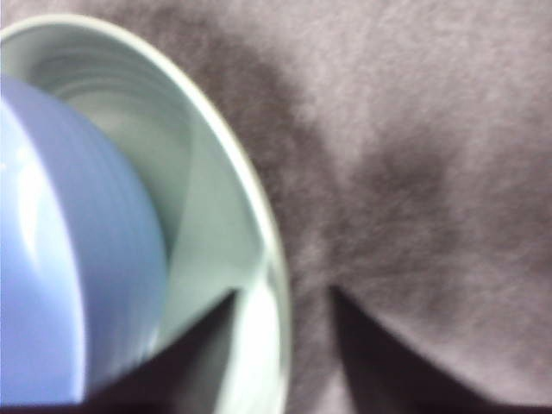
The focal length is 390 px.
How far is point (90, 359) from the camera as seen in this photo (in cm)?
8.8

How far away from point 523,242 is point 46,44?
15.8cm

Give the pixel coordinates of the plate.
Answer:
(224,198)

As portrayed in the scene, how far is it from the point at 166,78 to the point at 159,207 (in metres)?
0.04

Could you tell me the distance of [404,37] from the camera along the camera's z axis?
10.5 cm

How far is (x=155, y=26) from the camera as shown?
140mm

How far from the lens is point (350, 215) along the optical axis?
11.7 cm

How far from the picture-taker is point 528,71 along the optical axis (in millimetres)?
93

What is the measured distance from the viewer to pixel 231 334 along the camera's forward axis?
102 mm

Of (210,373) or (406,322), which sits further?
(406,322)

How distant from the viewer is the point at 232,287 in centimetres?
12.5

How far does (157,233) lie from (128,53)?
0.06 m

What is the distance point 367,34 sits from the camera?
0.357 ft

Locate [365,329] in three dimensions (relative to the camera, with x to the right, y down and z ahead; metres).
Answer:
(0.019, 0.029, 0.092)

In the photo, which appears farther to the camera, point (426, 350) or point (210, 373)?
point (426, 350)

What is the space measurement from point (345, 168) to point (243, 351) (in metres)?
0.07

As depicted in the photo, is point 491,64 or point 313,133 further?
point 313,133

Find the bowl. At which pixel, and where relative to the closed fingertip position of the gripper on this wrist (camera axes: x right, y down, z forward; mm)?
(59, 260), offset (-82, -10, 18)

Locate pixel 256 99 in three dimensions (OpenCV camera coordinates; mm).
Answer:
(-9, -34, 126)
